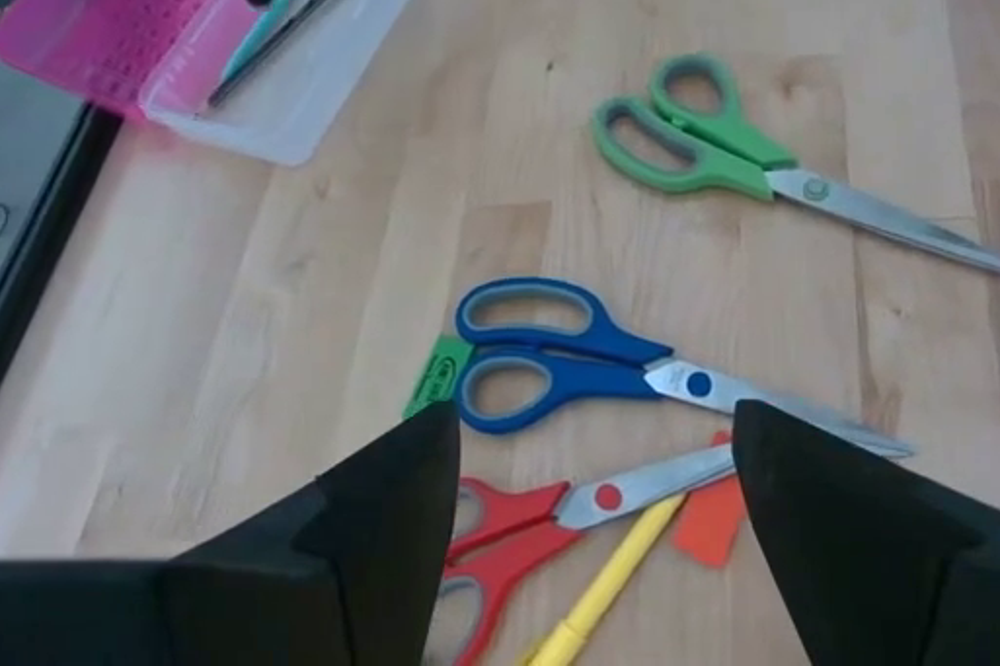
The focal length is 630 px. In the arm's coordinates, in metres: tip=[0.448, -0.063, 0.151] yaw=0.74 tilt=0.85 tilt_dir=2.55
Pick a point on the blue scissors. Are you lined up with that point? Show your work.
Blue scissors: pixel (548, 357)
Where the gripper would land if lowered vertically: (673, 542)
Gap right in the picture ≈ -0.046 m
Gap up in the picture ≈ 0.079 m
Picture right, in the arm's axes = (cos(yaw), sin(yaw)) = (cos(0.74), sin(0.74)) = (0.738, 0.674)
Picture up, in the arm's axes = (-sin(yaw), cos(yaw)) = (-0.674, 0.738)
Move = gap right · picture right + gap up · picture up = -0.046 · (0.738, 0.674) + 0.079 · (-0.674, 0.738) = (-0.087, 0.027) m
Goal = tip + move = (0.448, -0.063) + (-0.087, 0.027) = (0.361, -0.036) m
Distance to move = √((-0.087)² + 0.027²) = 0.091 m
Lined up (within 0.02 m)? 0.091 ≥ 0.02, so no
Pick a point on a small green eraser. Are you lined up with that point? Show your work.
Small green eraser: pixel (431, 378)
Where the gripper would land if lowered vertically: (673, 542)
Gap right in the picture ≈ -0.105 m
Gap up in the picture ≈ 0.077 m
Picture right, in the arm's axes = (cos(yaw), sin(yaw)) = (cos(0.74), sin(0.74)) = (0.738, 0.674)
Picture up, in the arm's axes = (-sin(yaw), cos(yaw)) = (-0.674, 0.738)
Move = gap right · picture right + gap up · picture up = -0.105 · (0.738, 0.674) + 0.077 · (-0.674, 0.738) = (-0.129, -0.014) m
Goal = tip + move = (0.448, -0.063) + (-0.129, -0.014) = (0.319, -0.077) m
Distance to move = √((-0.129)² + (-0.014)²) = 0.130 m
Lined up (within 0.02 m)? 0.130 ≥ 0.02, so no
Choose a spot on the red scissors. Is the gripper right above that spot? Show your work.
Red scissors: pixel (538, 520)
Where the gripper would land if lowered vertically: (673, 542)
Gap right in the picture ≈ -0.053 m
Gap up in the picture ≈ 0.010 m
Picture right, in the arm's axes = (cos(yaw), sin(yaw)) = (cos(0.74), sin(0.74)) = (0.738, 0.674)
Picture up, in the arm's axes = (-sin(yaw), cos(yaw)) = (-0.674, 0.738)
Move = gap right · picture right + gap up · picture up = -0.053 · (0.738, 0.674) + 0.010 · (-0.674, 0.738) = (-0.046, -0.028) m
Goal = tip + move = (0.448, -0.063) + (-0.046, -0.028) = (0.402, -0.091) m
Distance to move = √((-0.046)² + (-0.028)²) = 0.054 m
Lined up (within 0.02 m)? 0.054 ≥ 0.02, so no
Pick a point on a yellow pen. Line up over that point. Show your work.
Yellow pen: pixel (597, 598)
Where the gripper would land if lowered vertically: (673, 542)
Gap right in the picture ≈ -0.030 m
Gap up in the picture ≈ -0.019 m
Picture right, in the arm's axes = (cos(yaw), sin(yaw)) = (cos(0.74), sin(0.74)) = (0.738, 0.674)
Picture up, in the arm's axes = (-sin(yaw), cos(yaw)) = (-0.674, 0.738)
Move = gap right · picture right + gap up · picture up = -0.030 · (0.738, 0.674) + (-0.019) · (-0.674, 0.738) = (-0.009, -0.034) m
Goal = tip + move = (0.448, -0.063) + (-0.009, -0.034) = (0.439, -0.097) m
Distance to move = √((-0.009)² + (-0.034)²) = 0.035 m
Lined up before moving (within 0.02 m)? 0.035 ≥ 0.02, so no
